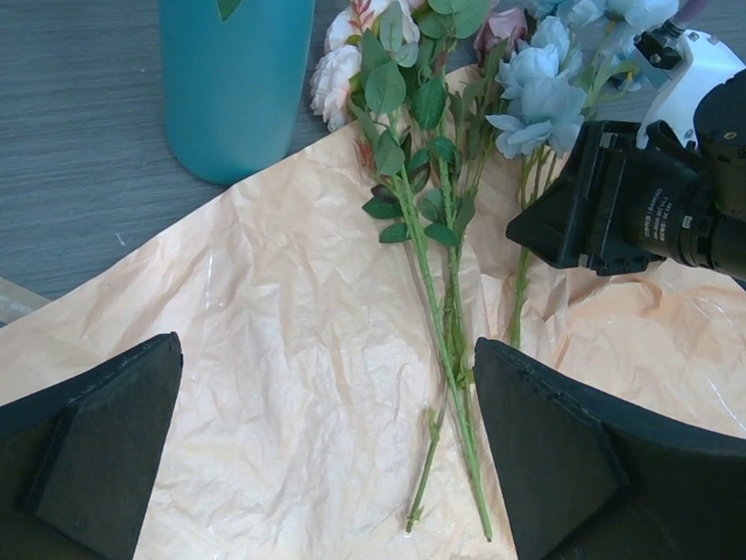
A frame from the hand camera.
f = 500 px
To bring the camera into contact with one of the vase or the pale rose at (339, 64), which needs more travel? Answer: The pale rose.
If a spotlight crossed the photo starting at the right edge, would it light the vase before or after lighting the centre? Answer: After.
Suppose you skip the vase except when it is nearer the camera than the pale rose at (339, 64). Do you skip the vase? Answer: No.
